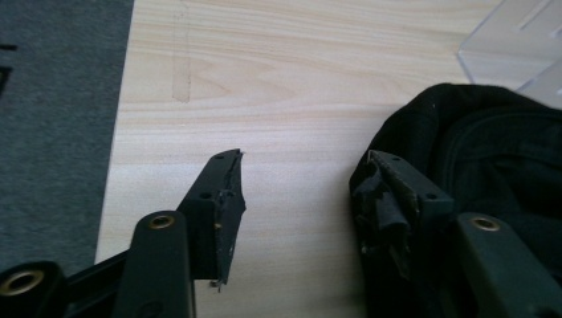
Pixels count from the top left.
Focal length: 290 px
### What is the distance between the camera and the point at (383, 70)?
21.6 cm

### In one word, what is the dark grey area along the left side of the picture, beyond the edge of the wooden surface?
Floor

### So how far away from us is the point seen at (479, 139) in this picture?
15.5 cm

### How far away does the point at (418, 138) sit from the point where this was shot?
11.9 cm

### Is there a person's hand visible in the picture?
No, there is not.

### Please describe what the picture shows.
The picture shows two dark gripper fingers above a light wood-grain surface, with a black fabric item on the right, a clear plastic object in the upper right corner and a dark grey floor on the left.

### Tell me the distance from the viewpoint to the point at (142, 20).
18.8 cm

